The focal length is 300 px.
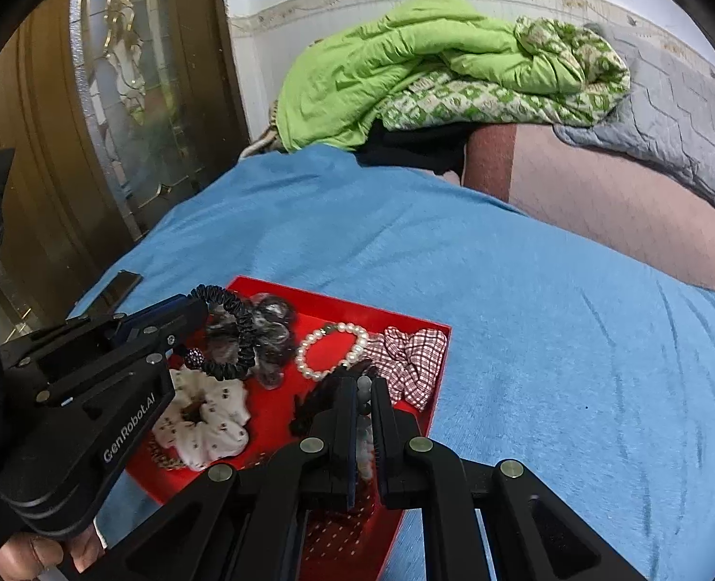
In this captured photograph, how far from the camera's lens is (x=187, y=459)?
0.155 meters

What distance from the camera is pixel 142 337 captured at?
0.107 metres

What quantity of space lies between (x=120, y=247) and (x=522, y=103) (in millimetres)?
1108

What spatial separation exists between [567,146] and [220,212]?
2.167 feet

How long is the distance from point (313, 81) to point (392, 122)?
0.227 metres

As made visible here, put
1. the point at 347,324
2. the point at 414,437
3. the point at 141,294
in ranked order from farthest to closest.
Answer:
the point at 141,294, the point at 347,324, the point at 414,437

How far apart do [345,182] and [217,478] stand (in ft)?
1.777

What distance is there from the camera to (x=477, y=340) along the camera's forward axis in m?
0.276

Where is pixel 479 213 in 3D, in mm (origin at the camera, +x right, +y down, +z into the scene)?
(208, -134, 463)

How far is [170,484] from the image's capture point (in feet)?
0.545

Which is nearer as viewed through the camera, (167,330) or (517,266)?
(167,330)

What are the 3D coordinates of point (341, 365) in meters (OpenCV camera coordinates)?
(-0.012, 0.059, 0.228)

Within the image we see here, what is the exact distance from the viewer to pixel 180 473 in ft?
0.577

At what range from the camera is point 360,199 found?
0.492m

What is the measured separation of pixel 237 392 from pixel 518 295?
12.53 inches

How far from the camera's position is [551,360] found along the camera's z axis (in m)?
0.247

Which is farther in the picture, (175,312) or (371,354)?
(371,354)

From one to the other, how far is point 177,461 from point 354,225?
1.239 feet

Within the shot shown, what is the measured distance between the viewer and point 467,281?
34.0 cm

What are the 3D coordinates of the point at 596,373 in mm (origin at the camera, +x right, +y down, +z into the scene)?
(254, 83, 226)

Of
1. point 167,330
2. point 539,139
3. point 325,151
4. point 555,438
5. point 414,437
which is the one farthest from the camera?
point 325,151

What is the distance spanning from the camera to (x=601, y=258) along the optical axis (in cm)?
36.9

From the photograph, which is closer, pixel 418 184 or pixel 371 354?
pixel 371 354
